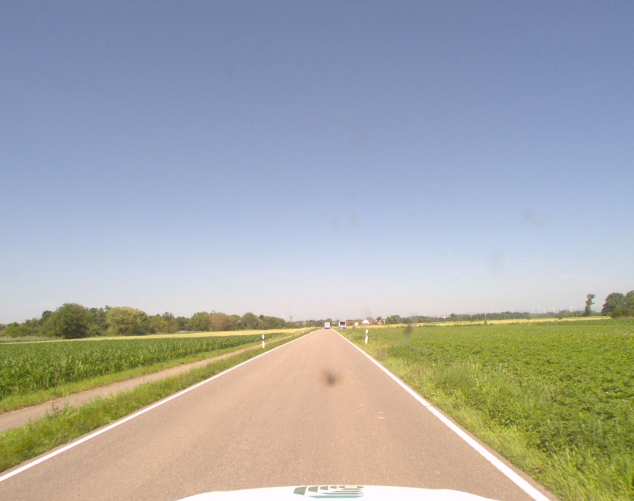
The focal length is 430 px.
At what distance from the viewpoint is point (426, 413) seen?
685 centimetres

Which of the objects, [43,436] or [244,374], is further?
[244,374]

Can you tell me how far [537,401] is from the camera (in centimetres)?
612

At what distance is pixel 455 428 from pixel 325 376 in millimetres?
6360

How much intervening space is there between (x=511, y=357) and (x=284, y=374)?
27.9 ft

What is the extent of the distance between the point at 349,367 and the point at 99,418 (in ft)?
28.4

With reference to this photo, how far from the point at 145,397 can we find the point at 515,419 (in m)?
7.59

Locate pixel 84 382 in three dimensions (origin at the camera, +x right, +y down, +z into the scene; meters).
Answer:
(-7.92, 4.43, 14.31)

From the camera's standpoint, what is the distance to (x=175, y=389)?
10.9 meters

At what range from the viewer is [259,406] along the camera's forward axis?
785cm

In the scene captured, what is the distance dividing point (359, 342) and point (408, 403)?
2366cm

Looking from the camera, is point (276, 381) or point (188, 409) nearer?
point (188, 409)

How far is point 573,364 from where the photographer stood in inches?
497

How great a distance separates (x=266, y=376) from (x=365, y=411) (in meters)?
6.05

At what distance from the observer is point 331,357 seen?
60.7ft

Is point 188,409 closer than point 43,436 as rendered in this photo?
No

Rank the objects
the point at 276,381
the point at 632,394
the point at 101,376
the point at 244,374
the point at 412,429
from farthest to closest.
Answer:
the point at 101,376
the point at 244,374
the point at 276,381
the point at 632,394
the point at 412,429

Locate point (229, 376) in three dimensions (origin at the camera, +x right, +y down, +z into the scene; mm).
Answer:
(-2828, 3989, 13511)

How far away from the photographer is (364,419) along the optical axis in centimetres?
641

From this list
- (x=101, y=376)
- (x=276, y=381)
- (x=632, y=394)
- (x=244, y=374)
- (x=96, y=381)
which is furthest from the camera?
(x=101, y=376)

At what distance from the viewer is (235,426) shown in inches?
246

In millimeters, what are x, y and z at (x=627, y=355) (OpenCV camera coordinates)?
(11025, 3630, 14745)

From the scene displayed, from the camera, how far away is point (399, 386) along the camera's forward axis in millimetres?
9859
